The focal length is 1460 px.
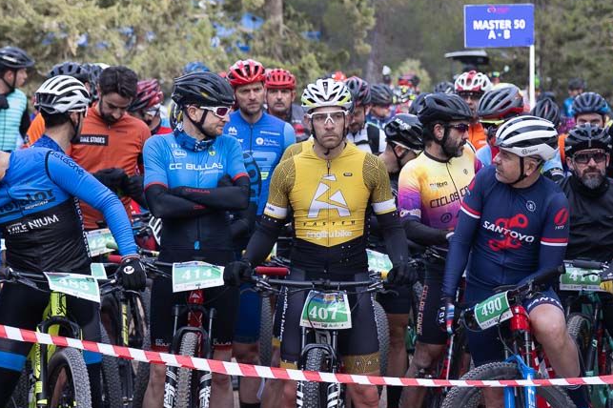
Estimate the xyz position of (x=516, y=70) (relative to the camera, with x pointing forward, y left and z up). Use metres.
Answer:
(45.80, -6.63, 4.23)

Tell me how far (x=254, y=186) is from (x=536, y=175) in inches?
97.2

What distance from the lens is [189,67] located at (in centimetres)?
1202

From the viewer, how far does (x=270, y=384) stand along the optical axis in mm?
8596

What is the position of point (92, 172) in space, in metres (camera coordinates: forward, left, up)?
(10.18, 1.49, 0.22)

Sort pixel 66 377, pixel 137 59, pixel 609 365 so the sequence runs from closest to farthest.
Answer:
pixel 66 377 < pixel 609 365 < pixel 137 59

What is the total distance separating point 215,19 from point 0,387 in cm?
3303

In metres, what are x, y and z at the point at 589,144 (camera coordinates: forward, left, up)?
(9.45, -1.85, 0.39)

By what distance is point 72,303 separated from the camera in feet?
26.1

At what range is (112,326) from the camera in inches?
375

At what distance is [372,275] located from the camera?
8.25m

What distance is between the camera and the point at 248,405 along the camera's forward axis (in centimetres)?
923

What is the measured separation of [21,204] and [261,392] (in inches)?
89.0

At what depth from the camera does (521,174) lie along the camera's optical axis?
8.08 metres

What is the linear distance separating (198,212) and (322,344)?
1220 mm

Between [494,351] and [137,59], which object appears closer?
[494,351]

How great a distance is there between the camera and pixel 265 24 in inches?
1643

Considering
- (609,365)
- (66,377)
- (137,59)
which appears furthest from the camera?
(137,59)

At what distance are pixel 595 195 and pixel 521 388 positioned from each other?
7.07 feet

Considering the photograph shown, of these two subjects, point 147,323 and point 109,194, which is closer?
point 109,194

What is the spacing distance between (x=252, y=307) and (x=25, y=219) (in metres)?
1.78

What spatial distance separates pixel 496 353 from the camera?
8168 millimetres
